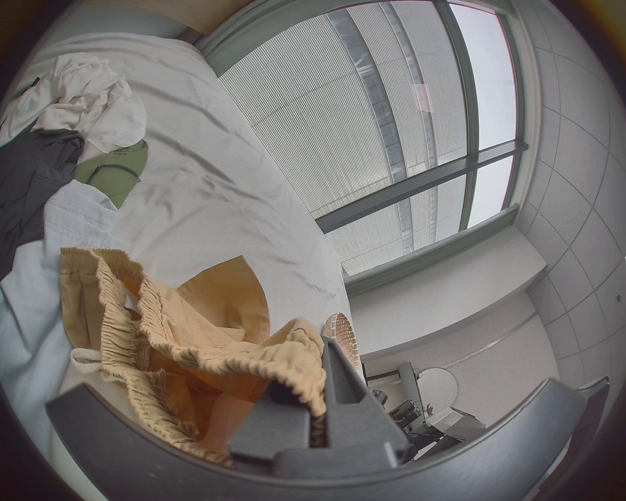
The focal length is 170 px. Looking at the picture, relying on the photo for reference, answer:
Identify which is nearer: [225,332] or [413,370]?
[225,332]

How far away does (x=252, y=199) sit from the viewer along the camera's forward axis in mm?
540

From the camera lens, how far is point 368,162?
1.194 meters

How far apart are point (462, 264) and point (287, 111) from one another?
2424mm

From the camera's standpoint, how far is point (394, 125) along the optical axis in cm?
98.8

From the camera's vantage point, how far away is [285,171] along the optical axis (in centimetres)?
117.8

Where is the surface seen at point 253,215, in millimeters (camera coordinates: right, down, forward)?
(-186, -112, 513)

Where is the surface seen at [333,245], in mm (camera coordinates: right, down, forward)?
(216, -49, 1689)

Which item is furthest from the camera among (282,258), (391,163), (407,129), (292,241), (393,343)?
(393,343)

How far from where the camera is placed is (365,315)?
6.404 feet

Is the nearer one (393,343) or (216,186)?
(216,186)

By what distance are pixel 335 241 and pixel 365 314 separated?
3.373 feet

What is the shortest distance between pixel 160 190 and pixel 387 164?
1449 millimetres

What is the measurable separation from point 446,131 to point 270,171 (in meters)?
1.462

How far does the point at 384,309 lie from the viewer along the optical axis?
1.884 metres

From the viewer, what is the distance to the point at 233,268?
272 millimetres

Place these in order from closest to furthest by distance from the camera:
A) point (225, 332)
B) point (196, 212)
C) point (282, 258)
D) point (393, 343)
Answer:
1. point (225, 332)
2. point (196, 212)
3. point (282, 258)
4. point (393, 343)

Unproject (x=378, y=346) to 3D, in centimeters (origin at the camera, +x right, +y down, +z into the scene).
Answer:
(74.6, 108.1, 166.5)

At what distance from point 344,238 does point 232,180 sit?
1301mm

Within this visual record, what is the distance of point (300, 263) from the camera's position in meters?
0.724

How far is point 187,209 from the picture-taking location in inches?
11.49

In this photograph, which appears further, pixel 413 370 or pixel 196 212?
pixel 413 370

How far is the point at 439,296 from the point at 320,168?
1879 millimetres
